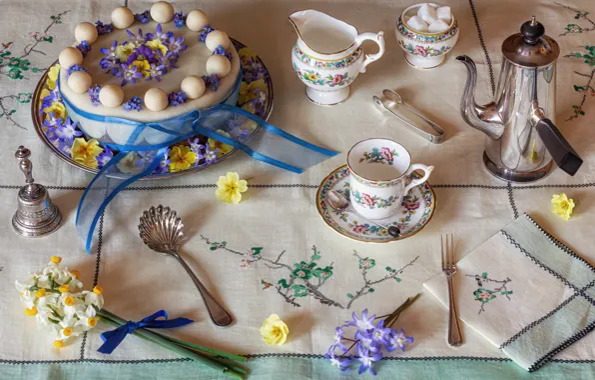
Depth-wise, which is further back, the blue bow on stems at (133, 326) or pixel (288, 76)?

Pixel (288, 76).

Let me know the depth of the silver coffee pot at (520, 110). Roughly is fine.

132 centimetres.

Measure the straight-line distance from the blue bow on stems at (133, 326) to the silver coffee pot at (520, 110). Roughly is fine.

49 centimetres.

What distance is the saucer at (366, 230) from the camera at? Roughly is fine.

131 centimetres.

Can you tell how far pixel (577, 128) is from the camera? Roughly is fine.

144 centimetres.

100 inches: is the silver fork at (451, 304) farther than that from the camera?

Nope.

